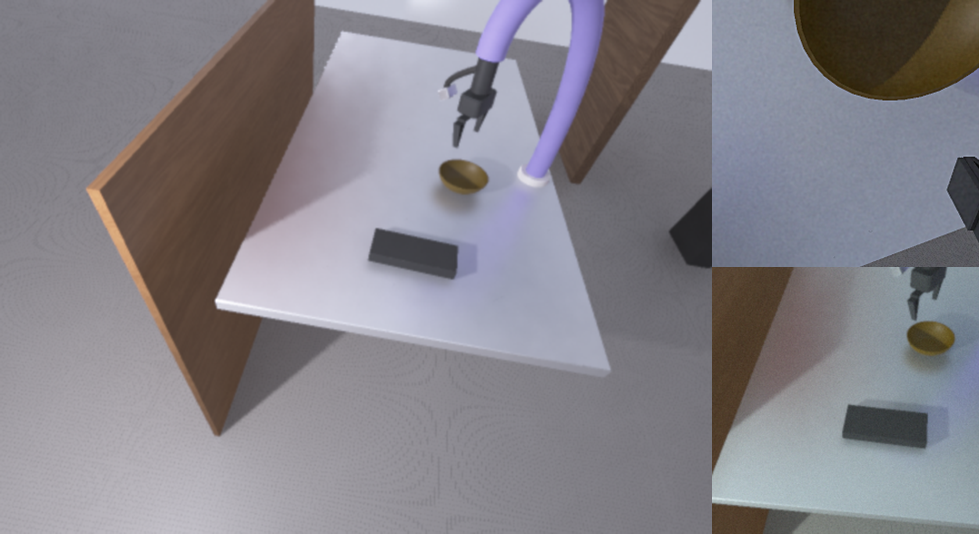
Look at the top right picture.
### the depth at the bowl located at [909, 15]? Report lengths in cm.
26.5 cm

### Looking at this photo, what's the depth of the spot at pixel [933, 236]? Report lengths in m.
0.430 m

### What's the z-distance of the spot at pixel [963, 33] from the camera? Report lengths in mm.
263 mm

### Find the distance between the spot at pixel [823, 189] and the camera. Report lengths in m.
0.360 m

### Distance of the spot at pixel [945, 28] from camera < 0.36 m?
yes

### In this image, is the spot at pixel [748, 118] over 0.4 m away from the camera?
no

